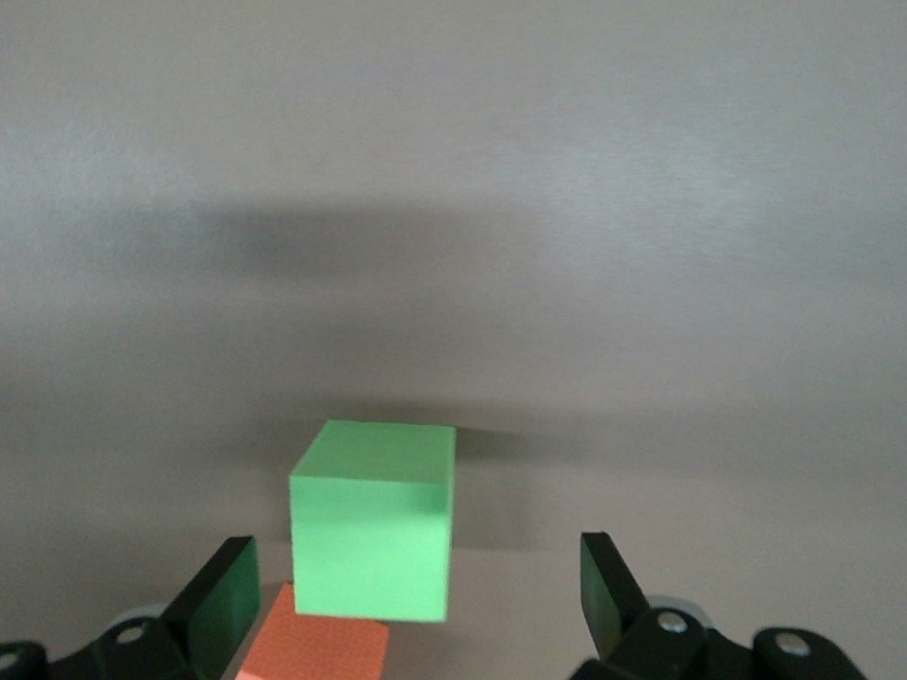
How far back from the lens is the green block at (373, 482)? Round it. Tell me briefly.
Close to 8in.

Could a parallel gripper set to 1.4in close around the green block at (373, 482)? Write 1 for yes and 0 for no.
0

Distance from the green block at (373, 482) to the orange block at (298, 645)? Round it. Tell me briefly.
roughly 5in

Give me the range from the camera to the orange block at (298, 645). Round it. Answer in a sentence.
The depth is 10in.

